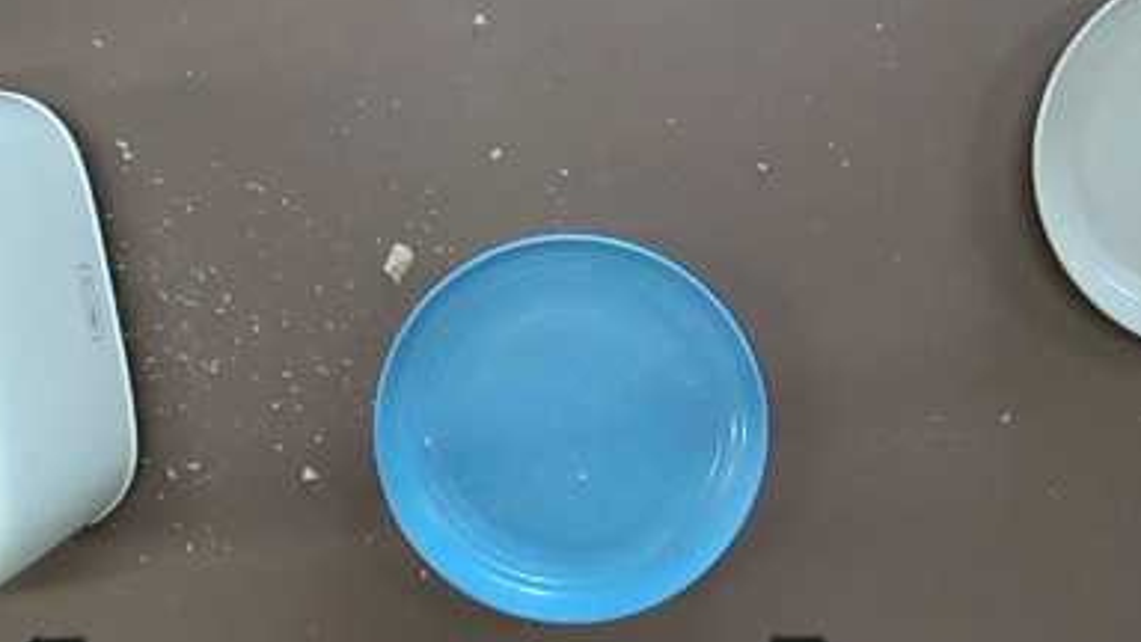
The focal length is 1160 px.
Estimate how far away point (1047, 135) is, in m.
0.569
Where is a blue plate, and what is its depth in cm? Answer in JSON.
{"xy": [571, 399], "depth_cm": 59.3}
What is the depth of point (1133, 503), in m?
0.592
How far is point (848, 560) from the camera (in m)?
0.599
